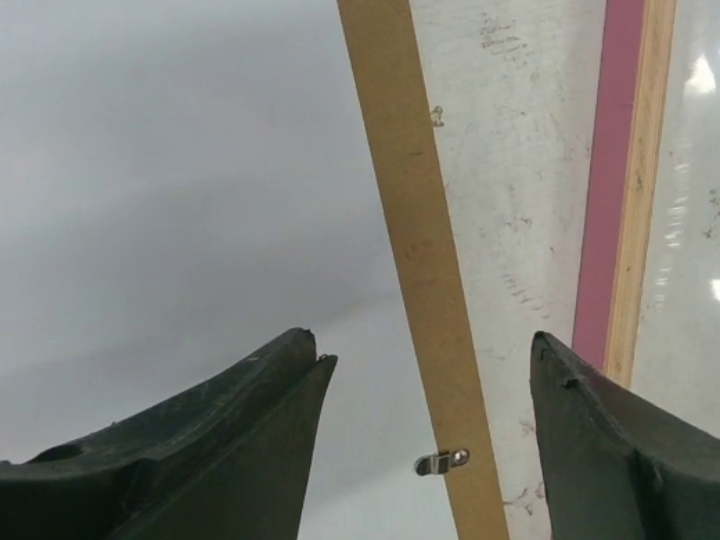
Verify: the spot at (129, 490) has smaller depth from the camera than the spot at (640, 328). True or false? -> True
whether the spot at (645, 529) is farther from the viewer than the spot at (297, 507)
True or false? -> False
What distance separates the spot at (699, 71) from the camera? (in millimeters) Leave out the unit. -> 234
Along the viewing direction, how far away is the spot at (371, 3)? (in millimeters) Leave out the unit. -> 188
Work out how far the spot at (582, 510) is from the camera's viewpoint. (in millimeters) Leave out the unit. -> 88
